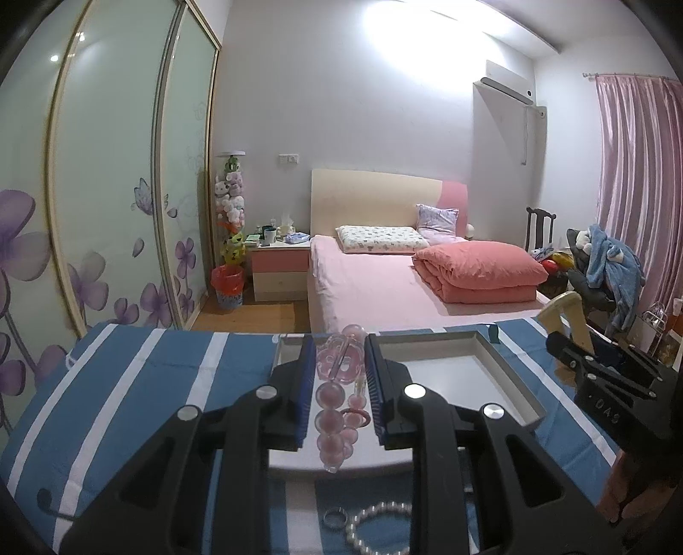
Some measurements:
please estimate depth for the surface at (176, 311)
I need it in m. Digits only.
1.378

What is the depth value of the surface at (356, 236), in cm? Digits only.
190.2

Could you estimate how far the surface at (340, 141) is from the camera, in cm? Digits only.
197.2

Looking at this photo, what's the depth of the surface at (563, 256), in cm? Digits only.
167.6

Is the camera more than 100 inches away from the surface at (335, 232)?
No.

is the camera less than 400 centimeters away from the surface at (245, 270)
Yes.

